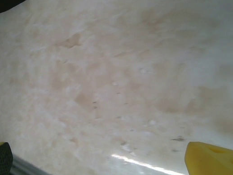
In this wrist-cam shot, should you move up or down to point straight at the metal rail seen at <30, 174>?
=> down
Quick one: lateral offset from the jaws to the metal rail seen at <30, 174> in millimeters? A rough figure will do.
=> 158 mm left
